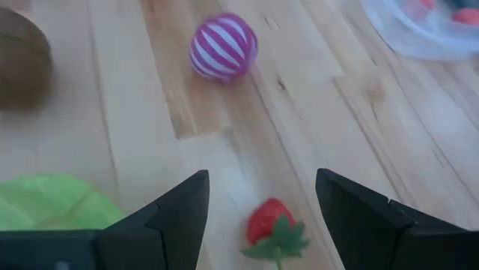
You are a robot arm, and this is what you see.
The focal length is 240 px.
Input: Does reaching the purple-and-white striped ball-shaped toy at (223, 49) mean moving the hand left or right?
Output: left
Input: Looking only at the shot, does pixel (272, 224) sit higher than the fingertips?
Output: no
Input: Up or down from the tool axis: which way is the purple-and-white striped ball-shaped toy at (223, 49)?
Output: up
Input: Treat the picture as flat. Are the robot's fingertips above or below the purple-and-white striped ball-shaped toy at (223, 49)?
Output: below
